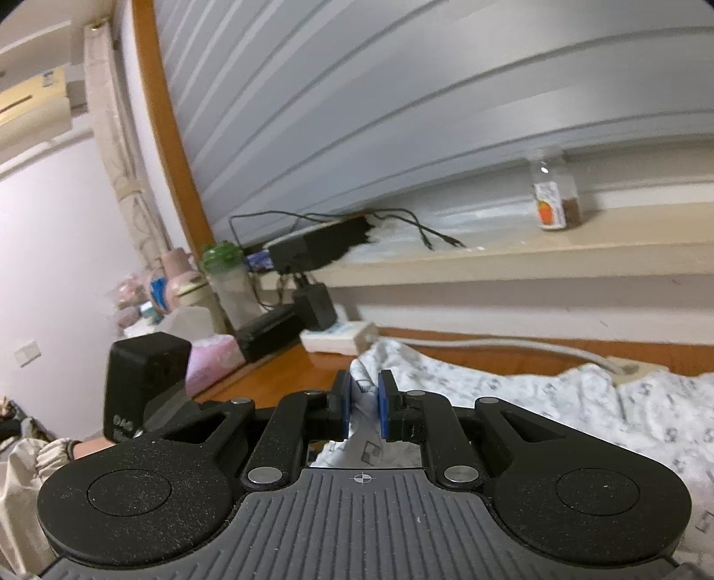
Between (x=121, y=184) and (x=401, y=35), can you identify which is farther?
(x=121, y=184)

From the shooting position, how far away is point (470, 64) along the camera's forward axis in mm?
307

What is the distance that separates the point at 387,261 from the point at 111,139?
5.128 feet

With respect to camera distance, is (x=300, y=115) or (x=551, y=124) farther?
(x=300, y=115)

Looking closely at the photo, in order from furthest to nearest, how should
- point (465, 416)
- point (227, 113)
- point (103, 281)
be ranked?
point (103, 281)
point (227, 113)
point (465, 416)

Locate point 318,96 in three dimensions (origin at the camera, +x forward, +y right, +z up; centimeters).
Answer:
(48.9, -7.8, 34.1)

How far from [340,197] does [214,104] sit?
540mm

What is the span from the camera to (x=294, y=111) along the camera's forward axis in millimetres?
545

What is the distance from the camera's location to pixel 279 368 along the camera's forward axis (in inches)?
19.74

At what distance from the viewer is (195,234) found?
1.052 metres

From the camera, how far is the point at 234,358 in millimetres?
536

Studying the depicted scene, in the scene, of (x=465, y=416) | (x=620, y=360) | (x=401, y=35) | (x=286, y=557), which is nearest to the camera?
(x=286, y=557)

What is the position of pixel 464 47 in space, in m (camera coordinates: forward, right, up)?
(0.300, 0.117, 0.294)

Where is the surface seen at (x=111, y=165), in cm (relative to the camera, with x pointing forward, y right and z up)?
(113.0, -118.0, 61.6)

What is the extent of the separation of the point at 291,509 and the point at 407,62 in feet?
1.545

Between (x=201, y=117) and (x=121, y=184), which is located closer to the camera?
(x=201, y=117)

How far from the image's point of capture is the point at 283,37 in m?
0.474

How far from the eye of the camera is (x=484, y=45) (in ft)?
0.927

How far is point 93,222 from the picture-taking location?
4.284ft

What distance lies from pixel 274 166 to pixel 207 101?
391 millimetres

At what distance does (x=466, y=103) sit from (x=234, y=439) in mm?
407

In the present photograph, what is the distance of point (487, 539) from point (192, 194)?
4.039ft

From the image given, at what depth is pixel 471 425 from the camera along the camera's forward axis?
8.6 centimetres
